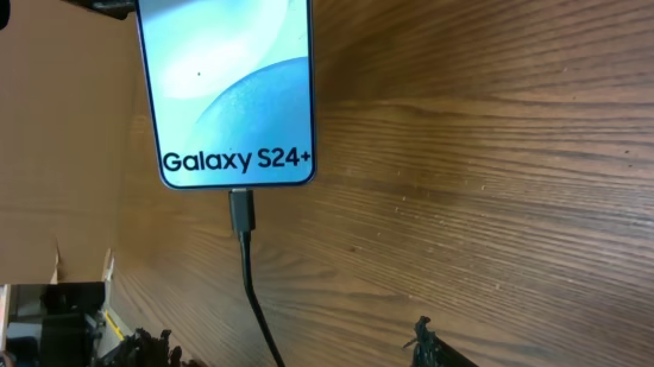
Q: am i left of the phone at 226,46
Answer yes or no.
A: No
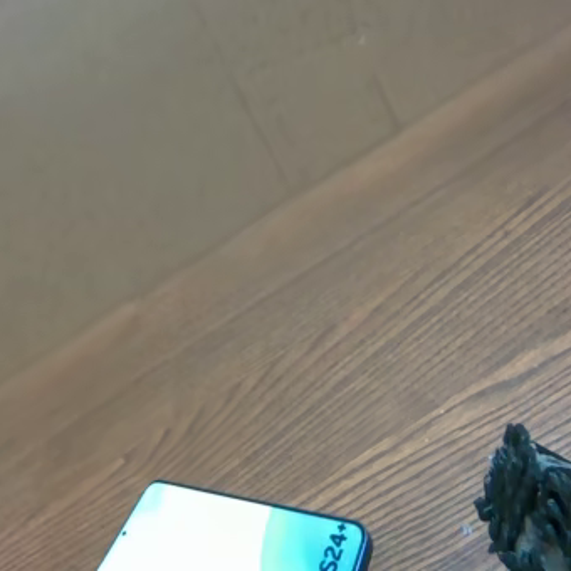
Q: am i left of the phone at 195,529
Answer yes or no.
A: No
